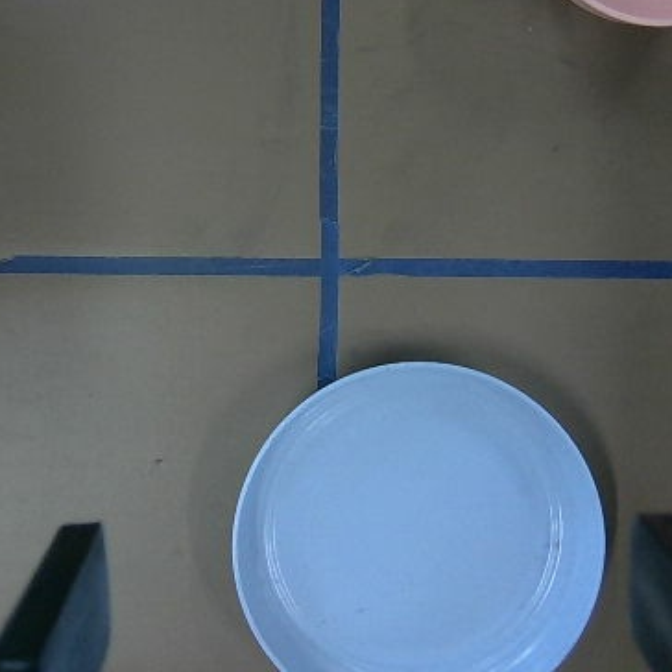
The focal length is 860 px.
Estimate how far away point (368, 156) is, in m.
0.47
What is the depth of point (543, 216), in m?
0.48
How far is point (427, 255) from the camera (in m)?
0.48
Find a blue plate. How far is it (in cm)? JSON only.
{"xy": [420, 519], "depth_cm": 48.0}
